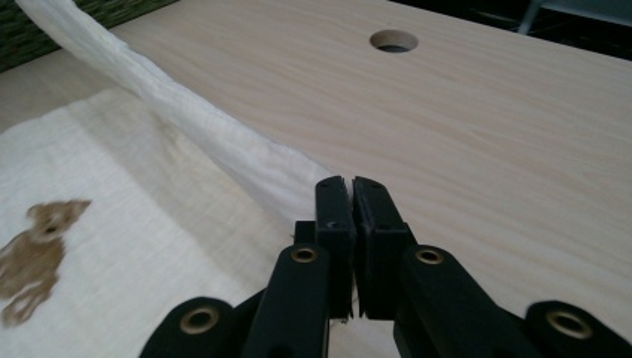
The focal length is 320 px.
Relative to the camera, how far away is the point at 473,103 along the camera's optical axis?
262 mm

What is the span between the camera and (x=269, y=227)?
0.198 meters

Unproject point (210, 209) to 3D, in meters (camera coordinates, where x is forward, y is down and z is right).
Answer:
(0.207, 0.019, -0.066)

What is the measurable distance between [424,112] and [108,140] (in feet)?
0.824

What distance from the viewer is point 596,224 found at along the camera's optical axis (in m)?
0.189

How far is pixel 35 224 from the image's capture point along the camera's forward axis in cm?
20.7

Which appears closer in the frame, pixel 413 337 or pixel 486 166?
pixel 413 337

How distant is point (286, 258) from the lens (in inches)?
2.75

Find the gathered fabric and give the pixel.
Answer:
(193, 118)

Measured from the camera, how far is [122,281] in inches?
7.08

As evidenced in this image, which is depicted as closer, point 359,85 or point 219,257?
point 219,257

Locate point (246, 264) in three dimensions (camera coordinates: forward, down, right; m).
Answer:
(0.183, 0.048, -0.038)

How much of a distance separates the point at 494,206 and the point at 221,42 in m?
0.300

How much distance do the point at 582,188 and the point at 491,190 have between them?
0.058 meters

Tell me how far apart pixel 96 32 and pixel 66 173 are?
0.344ft

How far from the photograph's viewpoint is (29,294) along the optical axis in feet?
0.583

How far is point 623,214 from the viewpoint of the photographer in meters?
0.193

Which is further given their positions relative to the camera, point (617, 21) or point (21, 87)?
point (617, 21)
